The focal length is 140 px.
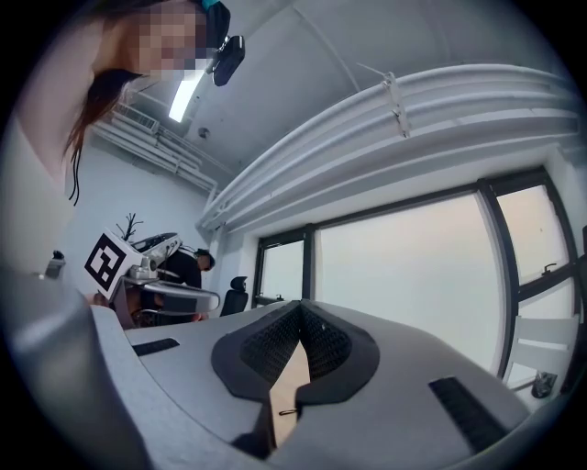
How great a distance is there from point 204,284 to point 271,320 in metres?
2.555

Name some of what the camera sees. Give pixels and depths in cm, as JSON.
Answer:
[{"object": "ceiling pipes", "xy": [394, 120], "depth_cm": 58.6}]

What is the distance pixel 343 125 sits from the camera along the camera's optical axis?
0.738 m

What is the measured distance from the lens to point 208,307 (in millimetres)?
150

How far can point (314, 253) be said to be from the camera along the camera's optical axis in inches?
55.59

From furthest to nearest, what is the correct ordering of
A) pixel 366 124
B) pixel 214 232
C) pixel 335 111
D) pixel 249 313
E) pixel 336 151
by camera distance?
1. pixel 214 232
2. pixel 336 151
3. pixel 366 124
4. pixel 335 111
5. pixel 249 313

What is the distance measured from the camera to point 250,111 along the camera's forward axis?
1539 millimetres

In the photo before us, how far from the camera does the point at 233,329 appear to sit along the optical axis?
0.062 metres

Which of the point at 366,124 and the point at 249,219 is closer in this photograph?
the point at 366,124

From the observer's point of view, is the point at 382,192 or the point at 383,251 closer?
the point at 382,192

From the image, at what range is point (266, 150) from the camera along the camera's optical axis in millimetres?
2177

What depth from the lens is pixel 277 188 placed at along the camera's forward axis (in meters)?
1.258

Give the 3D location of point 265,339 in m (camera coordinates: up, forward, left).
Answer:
(-0.058, 0.065, 0.020)

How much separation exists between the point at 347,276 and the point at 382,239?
45.6 centimetres

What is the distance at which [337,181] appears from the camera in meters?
1.137

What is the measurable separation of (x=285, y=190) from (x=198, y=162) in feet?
6.797

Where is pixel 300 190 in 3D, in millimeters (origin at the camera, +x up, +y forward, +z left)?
(441, 1349, 4)

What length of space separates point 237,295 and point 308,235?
1.072 m
